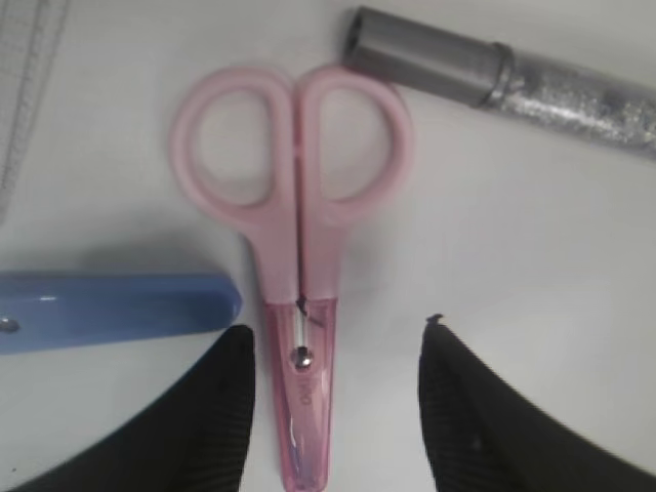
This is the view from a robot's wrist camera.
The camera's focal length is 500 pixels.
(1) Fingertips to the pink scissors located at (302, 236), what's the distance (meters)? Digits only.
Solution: 0.031
